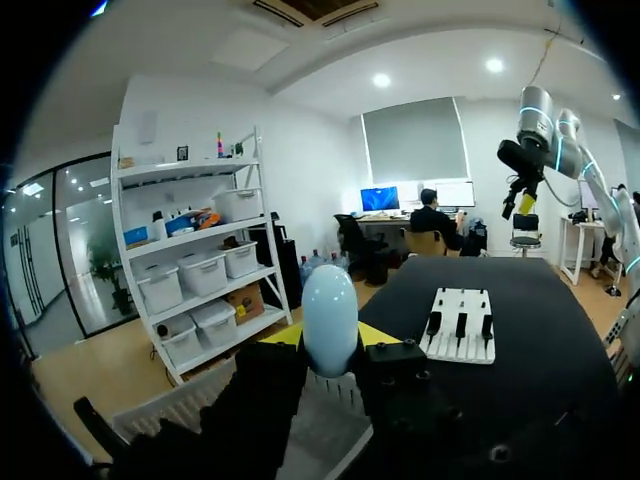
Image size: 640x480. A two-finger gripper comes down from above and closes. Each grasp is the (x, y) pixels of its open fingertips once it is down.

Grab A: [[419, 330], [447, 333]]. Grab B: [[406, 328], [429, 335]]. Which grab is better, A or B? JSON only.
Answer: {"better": "A", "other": "finger_hits_object"}

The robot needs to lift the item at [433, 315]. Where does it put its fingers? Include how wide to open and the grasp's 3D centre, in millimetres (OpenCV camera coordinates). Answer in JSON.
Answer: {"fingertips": [[423, 329], [444, 331]], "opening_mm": 48, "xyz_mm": [216, 179, 375]}

